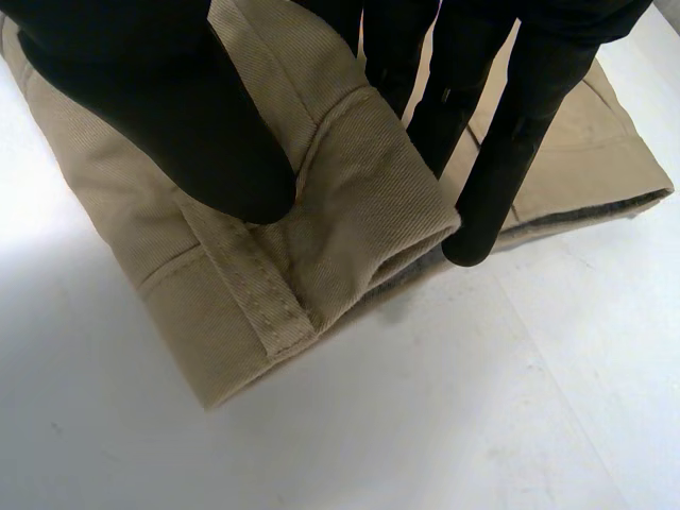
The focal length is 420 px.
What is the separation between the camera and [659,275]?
0.248 metres

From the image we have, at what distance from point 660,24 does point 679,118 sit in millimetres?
205

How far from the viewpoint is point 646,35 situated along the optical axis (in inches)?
18.45

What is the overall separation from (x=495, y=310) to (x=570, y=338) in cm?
4.4

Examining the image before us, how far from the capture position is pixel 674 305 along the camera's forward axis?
241 millimetres

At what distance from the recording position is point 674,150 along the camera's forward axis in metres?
0.350

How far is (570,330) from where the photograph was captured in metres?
0.200

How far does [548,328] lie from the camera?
0.196 meters

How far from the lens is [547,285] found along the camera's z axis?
0.204 m

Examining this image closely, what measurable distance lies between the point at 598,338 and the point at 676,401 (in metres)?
0.055

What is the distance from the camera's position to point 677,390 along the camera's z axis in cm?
21.5

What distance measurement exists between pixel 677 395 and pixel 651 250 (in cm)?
8.8

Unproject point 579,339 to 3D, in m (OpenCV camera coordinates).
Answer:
(0.118, 0.043, 0.201)

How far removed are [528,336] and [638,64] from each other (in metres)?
0.379

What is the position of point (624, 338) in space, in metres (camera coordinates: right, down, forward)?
(0.148, 0.045, 0.213)

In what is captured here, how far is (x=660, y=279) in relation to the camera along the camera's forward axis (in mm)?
246

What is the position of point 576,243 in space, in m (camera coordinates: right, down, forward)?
(0.130, -0.004, 0.225)

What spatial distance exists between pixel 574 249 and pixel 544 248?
0.024 m
